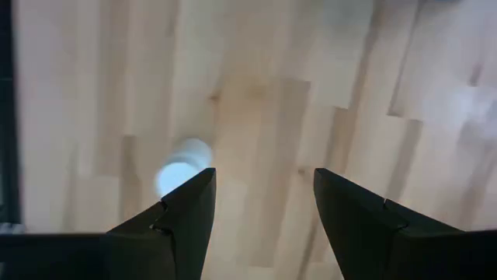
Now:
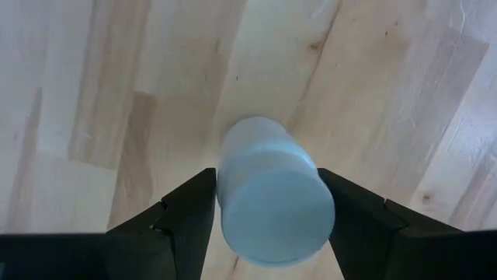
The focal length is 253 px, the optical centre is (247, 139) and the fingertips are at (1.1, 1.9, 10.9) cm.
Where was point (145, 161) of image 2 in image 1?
[133, 171]
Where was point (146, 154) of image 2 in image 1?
[134, 167]
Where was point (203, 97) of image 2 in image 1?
[160, 132]
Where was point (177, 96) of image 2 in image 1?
[146, 133]
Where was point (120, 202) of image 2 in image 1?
[124, 196]
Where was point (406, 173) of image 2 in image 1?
[284, 159]
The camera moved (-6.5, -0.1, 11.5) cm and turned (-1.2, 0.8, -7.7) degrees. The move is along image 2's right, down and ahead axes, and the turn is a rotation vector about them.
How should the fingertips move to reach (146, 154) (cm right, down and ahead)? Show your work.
In image 1: (134, 167)
Lens distortion: small
With the camera's turn undone = (134, 167) rotated by (1.2, -0.8, 7.7) degrees = (128, 146)
Disparity in x = 128 - 146 = -18 px
Pixels from centre = 128 - 247 = -119 px
Depth = (focal length · move right - pixels from centre · move ahead) / disparity = (253 · (-6.5) - (-119) · 11.5) / (-18) = (-1644.5 - (-1368.5)) / (-18) = -276 / (-18) = 15.3 cm
Right of the camera = (x - centre x) · depth / focal length = (146 - 247) · 15.3 / 253 = -6.1 cm
Down from the camera = (y - centre y) · depth / focal length = (154 - 139) · 15.3 / 253 = 0.9 cm
Offset = (right, down, depth) - fingertips = (-6.1, 0.9, 15.3) - (1.1, 1.9, 10.9) = (-7.2, -1.0, 4.4) cm
Between the fingers? no
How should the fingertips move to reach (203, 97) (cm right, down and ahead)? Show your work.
In image 1: (160, 132)
Lens distortion: small
With the camera's turn undone = (160, 132) rotated by (1.2, -0.8, 7.7) degrees = (158, 115)
Disparity in x = 158 - 203 = -45 px
Pixels from centre = 158 - 247 = -89 px
Depth = (focal length · move right - pixels from centre · move ahead) / disparity = (253 · (-6.5) - (-89) · 11.5) / (-45) = (-1644.5 - (-1023.5)) / (-45) = -621 / (-45) = 13.8 cm
Right of the camera = (x - centre x) · depth / focal length = (203 - 247) · 13.8 / 253 = -2.4 cm
Down from the camera = (y - centre y) · depth / focal length = (97 - 139) · 13.8 / 253 = -2.3 cm
Offset = (right, down, depth) - fingertips = (-2.4, -2.3, 13.8) - (1.1, 1.9, 10.9) = (-3.5, -4.2, 2.9) cm
Between the fingers? no
